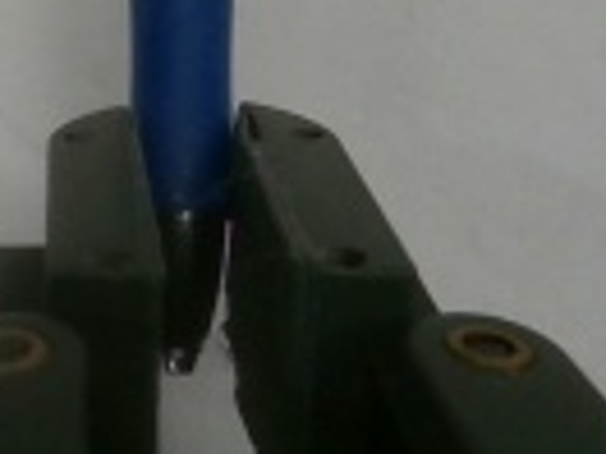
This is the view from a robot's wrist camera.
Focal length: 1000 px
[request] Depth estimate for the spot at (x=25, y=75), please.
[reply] About 0.143 m from the camera.
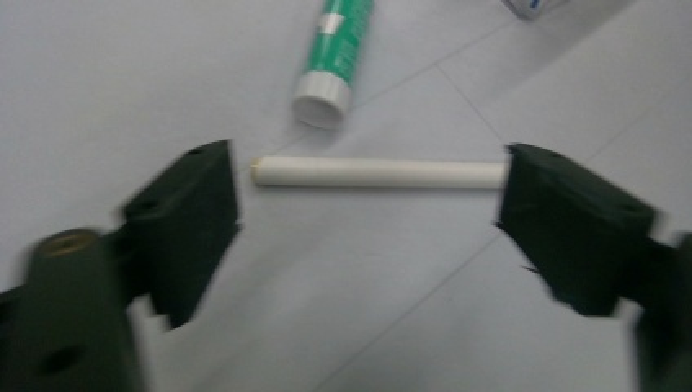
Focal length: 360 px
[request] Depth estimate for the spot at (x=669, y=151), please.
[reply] About 0.201 m from the camera.
